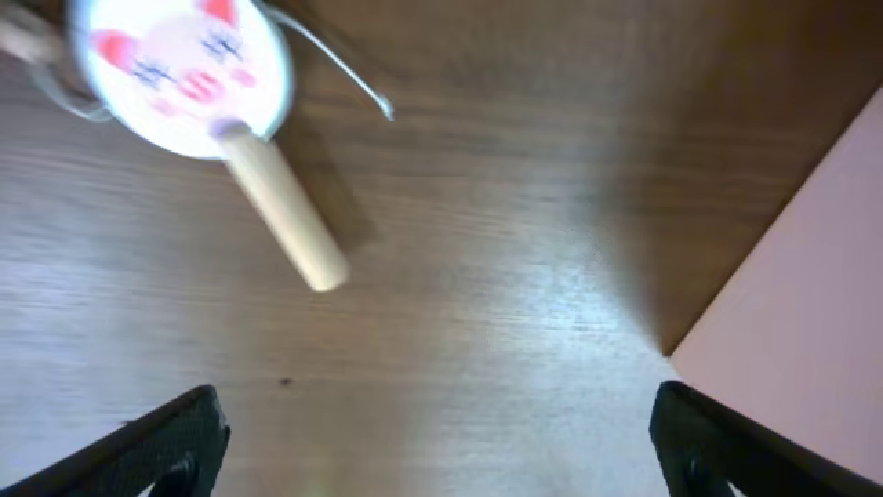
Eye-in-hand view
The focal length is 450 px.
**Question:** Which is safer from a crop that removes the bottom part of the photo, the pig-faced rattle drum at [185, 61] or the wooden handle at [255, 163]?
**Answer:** the pig-faced rattle drum

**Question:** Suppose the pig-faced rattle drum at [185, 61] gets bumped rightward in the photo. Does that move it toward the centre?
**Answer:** yes

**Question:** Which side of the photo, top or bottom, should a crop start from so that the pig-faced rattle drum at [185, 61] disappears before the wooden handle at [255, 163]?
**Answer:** top

